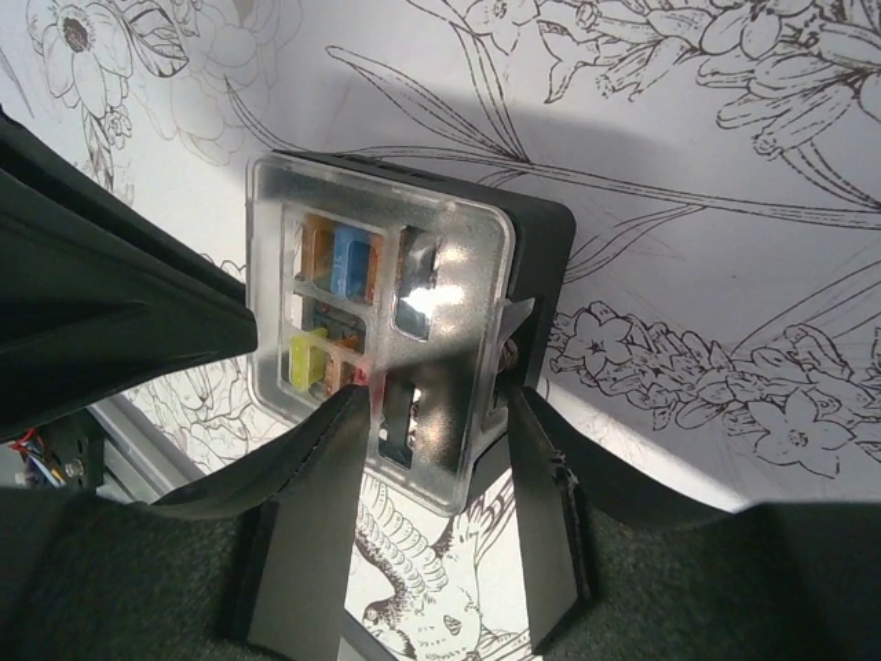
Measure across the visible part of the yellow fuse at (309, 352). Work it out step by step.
Actual size ~ 1.7 cm
Edge pixels: (309, 333), (309, 387)
Apparent size = 387 - 333 = 54 px
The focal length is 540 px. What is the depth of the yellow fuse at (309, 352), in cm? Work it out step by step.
Depth = focal length * actual size / apparent size = 540 * 1.7 / 54 = 17.0 cm
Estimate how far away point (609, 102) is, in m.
0.133
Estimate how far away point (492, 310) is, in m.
0.125
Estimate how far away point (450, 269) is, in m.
0.128
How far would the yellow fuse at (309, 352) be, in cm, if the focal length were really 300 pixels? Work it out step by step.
Depth = focal length * actual size / apparent size = 300 * 1.7 / 54 = 9.4 cm
